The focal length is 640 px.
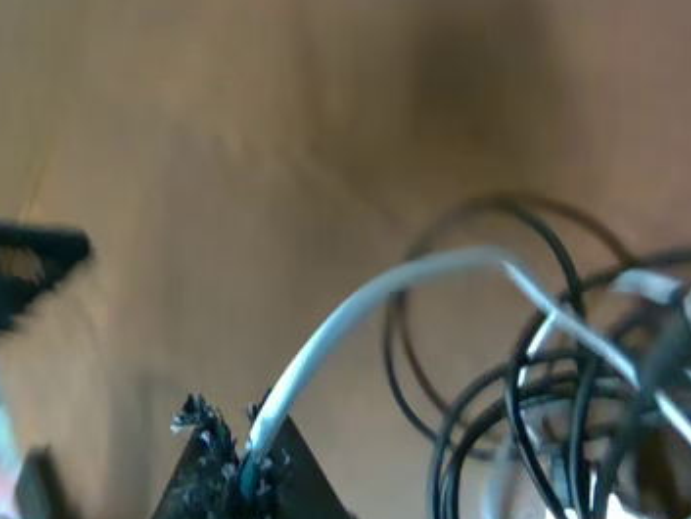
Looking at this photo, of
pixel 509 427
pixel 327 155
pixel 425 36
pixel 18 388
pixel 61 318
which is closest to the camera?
pixel 509 427

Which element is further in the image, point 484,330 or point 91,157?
point 91,157

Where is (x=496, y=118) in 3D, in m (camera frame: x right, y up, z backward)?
(0.074, 0.071, -0.336)

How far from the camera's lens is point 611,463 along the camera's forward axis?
10.29 inches

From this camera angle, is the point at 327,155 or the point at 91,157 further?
the point at 91,157

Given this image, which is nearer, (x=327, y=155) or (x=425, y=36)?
(x=425, y=36)

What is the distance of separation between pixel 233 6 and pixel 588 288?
41.5 cm

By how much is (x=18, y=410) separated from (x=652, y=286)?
2.413ft

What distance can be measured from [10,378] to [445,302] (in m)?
0.697

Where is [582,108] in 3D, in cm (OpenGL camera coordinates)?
(10.4, 6.8, -30.4)

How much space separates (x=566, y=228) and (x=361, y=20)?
0.210 metres

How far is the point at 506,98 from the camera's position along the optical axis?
333 mm

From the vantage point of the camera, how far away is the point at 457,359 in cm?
32.4

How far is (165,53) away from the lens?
647mm

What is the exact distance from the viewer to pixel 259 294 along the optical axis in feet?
1.457

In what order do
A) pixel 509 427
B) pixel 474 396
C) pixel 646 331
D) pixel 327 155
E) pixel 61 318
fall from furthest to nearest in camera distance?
pixel 61 318
pixel 327 155
pixel 474 396
pixel 509 427
pixel 646 331

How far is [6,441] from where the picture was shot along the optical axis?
3.317 ft

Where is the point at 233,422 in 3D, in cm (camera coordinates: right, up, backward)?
(-7.8, -11.2, -43.8)

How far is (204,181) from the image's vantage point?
530mm

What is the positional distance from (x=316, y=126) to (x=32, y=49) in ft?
1.981

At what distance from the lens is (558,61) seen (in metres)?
0.318

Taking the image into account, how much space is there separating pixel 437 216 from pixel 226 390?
0.204m

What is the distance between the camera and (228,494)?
0.239 ft
